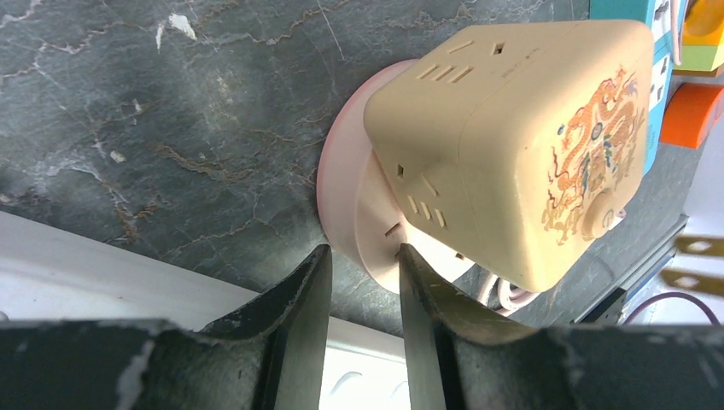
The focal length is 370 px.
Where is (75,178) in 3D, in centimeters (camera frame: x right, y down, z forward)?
(-8.2, -0.8, 10.2)

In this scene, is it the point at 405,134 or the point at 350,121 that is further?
the point at 350,121

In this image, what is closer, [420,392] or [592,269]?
[420,392]

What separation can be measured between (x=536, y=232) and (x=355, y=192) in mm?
61

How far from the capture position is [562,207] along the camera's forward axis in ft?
0.287

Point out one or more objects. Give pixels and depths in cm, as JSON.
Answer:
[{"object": "beige plug", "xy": [512, 145], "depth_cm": 7.3}]

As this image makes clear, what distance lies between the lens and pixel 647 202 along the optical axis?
1.364 ft

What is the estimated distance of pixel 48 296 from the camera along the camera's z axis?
0.087 meters

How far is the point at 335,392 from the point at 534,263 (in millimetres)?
106

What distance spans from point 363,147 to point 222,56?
0.171ft

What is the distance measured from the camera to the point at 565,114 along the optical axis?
0.076m

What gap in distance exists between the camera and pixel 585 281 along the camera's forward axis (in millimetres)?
384

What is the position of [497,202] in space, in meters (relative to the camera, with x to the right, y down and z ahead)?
(0.029, -0.001, 0.082)

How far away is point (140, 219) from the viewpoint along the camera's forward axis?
0.116m

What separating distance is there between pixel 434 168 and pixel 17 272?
10.0 cm

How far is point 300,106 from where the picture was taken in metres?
0.133

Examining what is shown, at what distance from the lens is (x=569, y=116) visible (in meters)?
0.076

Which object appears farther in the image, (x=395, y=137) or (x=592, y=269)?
(x=592, y=269)
